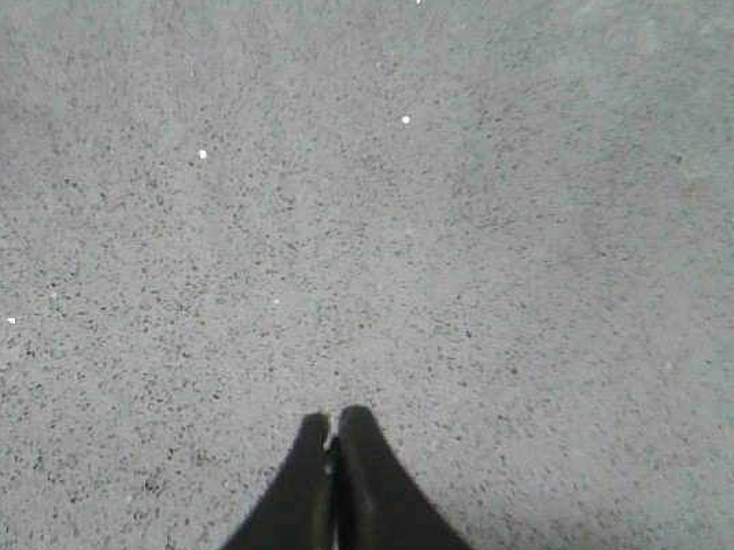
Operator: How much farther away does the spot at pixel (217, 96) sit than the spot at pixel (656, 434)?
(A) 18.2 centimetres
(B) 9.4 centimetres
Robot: B
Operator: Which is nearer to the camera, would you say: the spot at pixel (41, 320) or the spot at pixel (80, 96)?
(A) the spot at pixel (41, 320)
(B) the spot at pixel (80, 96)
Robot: A
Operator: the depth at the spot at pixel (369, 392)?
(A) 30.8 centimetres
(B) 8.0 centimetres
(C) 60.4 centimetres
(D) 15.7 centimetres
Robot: A
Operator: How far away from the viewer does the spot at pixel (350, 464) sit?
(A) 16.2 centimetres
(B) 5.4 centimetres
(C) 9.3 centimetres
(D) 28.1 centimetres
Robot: C
